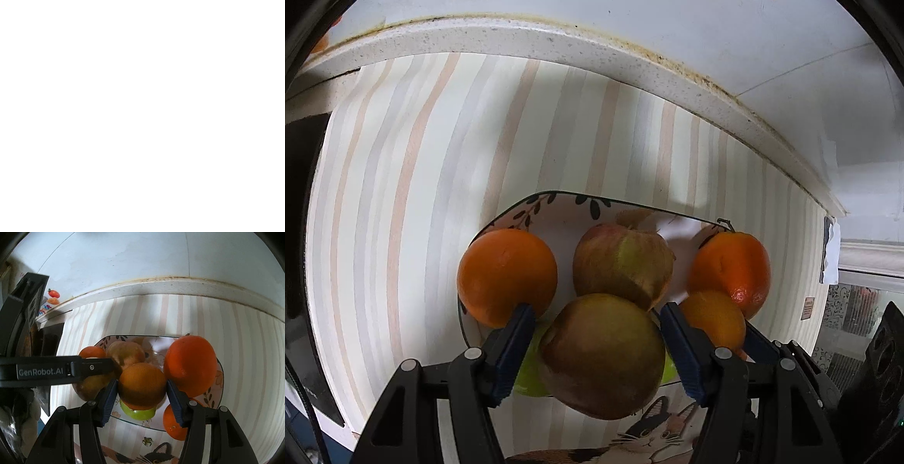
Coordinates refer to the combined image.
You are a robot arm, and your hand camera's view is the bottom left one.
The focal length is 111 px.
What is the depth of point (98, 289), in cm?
26.1
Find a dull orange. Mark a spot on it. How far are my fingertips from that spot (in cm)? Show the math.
Where the fingertips would meet: pixel (143, 383), depth ≈ 12.9 cm
Dull orange: pixel (141, 385), depth ≈ 9.5 cm
Ahead = object depth − fingertip depth = 9.5 − 12.9 = -3.4 cm
Right of the fingertips ≈ -0.1 cm
Down from the fingertips ≈ -0.8 cm
Total distance = √(ahead² + right² + down²) = √((-3.4)² + (-0.1)² + (-0.8)²) = 3.5 cm
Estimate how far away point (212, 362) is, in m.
0.109
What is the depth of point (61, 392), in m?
0.270
